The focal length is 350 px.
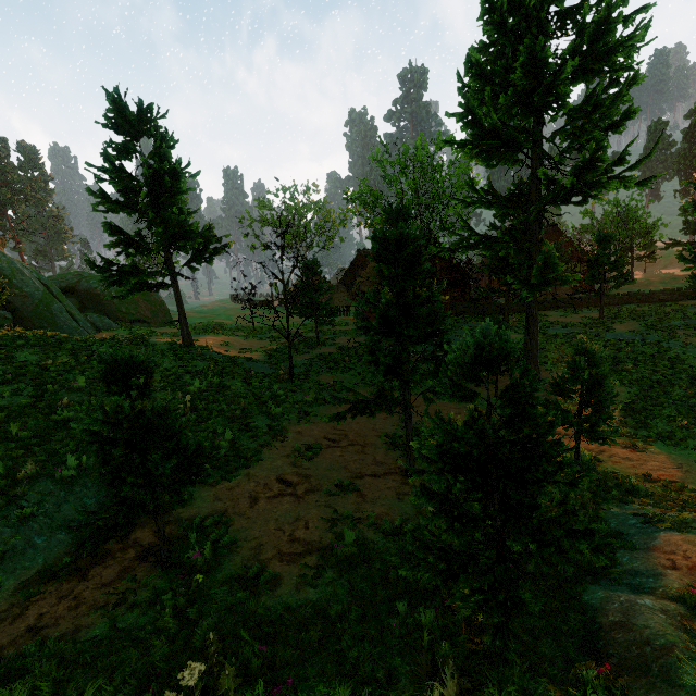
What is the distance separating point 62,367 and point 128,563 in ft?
31.3

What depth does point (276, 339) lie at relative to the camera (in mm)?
27375

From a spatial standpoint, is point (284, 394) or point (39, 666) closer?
point (39, 666)

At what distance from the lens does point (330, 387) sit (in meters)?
16.6

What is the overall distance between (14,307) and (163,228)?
44.9 feet

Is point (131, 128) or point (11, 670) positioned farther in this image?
point (131, 128)

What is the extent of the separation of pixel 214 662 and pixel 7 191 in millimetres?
80513

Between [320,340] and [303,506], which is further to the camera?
[320,340]

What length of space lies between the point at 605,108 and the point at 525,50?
13.4ft

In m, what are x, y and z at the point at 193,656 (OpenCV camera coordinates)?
(-1.82, 3.62, 4.09)

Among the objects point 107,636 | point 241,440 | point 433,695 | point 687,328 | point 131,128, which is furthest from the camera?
point 687,328

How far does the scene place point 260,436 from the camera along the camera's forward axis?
35.8ft

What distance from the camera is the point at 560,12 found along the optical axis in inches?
552

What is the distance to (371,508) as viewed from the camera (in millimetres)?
7379

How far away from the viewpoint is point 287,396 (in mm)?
14195

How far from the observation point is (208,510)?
7.35 meters

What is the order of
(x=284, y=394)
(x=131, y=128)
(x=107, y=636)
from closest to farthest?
1. (x=107, y=636)
2. (x=284, y=394)
3. (x=131, y=128)

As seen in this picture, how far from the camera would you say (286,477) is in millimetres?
8734

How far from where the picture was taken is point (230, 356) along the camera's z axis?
20.2 m

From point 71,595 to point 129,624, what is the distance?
1466 mm

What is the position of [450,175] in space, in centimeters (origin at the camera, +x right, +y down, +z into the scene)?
(718, -1204, 2431)

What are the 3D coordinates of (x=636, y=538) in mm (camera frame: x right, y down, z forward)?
(4871, 3220, 5871)

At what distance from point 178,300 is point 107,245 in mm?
3927
